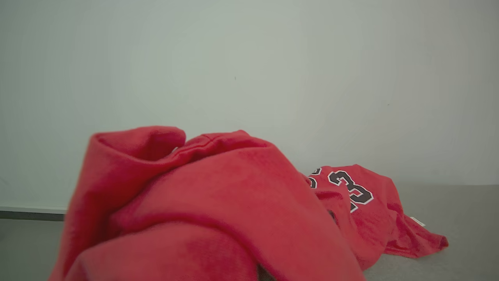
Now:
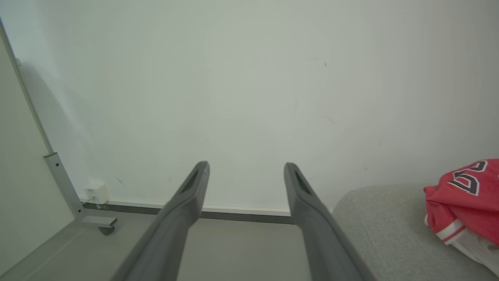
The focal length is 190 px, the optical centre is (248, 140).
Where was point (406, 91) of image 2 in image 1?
[298, 109]
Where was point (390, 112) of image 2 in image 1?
[286, 125]
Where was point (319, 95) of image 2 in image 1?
[228, 105]
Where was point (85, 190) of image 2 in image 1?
out of view
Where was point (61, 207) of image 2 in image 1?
out of view
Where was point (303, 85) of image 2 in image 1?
[215, 95]
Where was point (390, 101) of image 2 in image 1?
[286, 116]
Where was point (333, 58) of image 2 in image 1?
[241, 74]
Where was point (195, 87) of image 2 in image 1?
[101, 84]
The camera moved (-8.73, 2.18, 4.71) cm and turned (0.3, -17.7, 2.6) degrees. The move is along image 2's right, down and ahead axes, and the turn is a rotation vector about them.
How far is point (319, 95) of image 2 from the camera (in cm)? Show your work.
Same point in image 1: (228, 105)
Lens distortion: small
Corrected for the turn = (228, 105) rotated by (-0.3, 17.7, -2.6) degrees = (286, 105)
Shift in x = 286 - 319 = -33 px
Pixels from centre = 286 - 248 = 38 px
Depth = (focal length × move right - pixels from centre × move ahead) / shift = (190 × (-8.73) - 38 × 4.71) / (-33) = (-1658.7 - 178.98) / (-33) = -1837.68 / (-33) = 55.7 cm
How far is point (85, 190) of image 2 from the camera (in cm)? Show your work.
Same point in image 1: out of view, so can't triangulate
Depth ≈ 81.9 cm
